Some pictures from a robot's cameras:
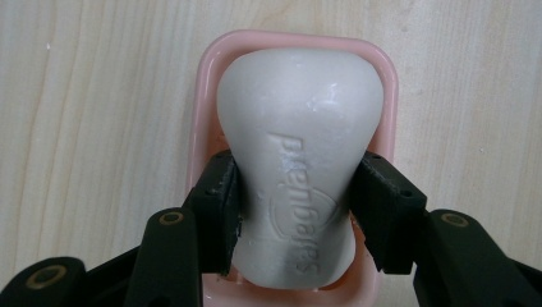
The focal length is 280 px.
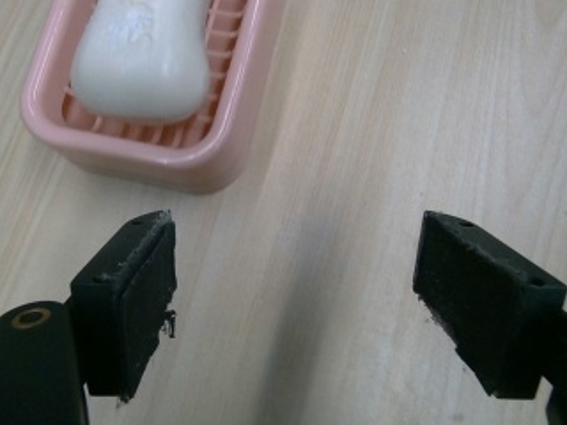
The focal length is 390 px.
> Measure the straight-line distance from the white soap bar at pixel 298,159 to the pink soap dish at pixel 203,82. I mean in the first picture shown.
2.5 inches
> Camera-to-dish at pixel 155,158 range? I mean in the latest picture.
5.3 inches
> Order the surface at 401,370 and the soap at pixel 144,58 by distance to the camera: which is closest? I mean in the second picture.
the soap at pixel 144,58
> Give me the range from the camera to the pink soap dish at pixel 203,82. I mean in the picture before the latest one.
4.7 inches
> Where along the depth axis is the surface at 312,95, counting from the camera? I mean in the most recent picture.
6.9 inches
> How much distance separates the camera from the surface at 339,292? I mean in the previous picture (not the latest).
4.8 inches
